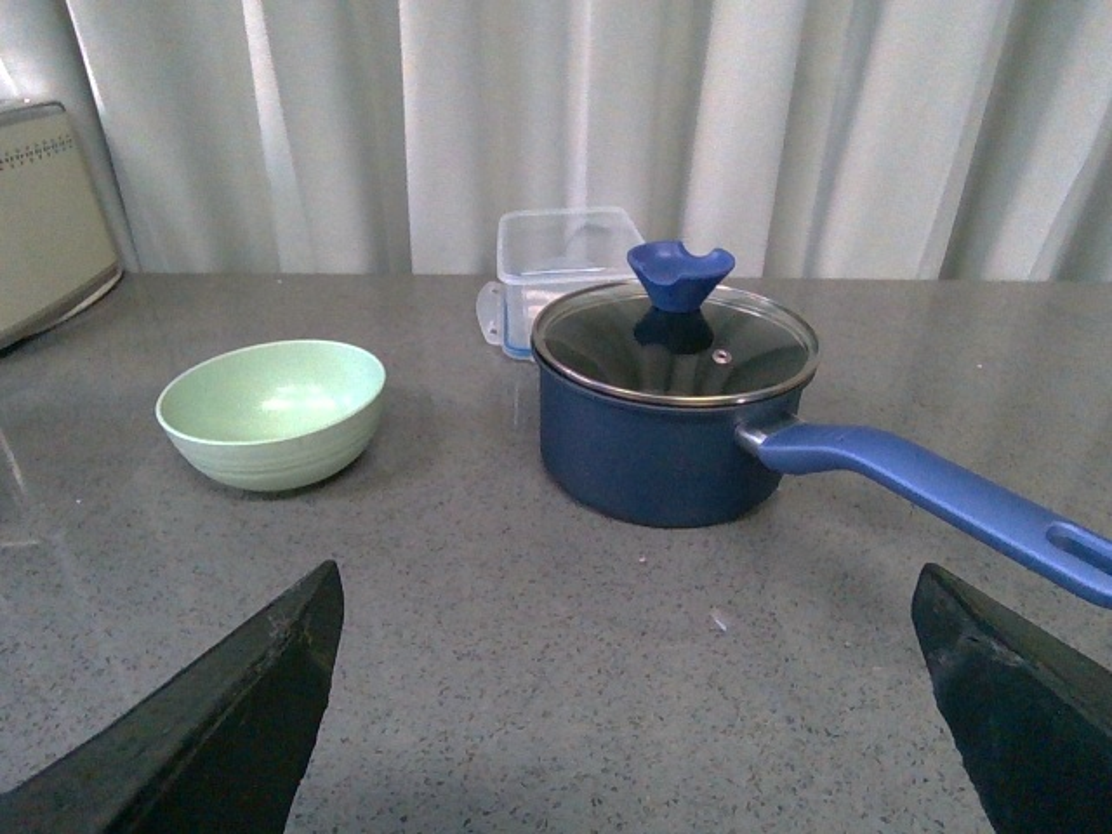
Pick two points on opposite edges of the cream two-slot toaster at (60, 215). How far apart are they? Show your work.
Actual size ≈ 20.7 cm
Edges: (60, 106), (60, 320)
Apparent size = 320 - 106 = 214 px
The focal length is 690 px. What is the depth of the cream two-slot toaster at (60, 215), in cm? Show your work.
Depth = focal length * actual size / apparent size = 690 * 20.7 / 214 = 66.7 cm
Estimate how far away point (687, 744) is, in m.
0.283
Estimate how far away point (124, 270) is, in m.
0.782
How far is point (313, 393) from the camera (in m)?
0.493
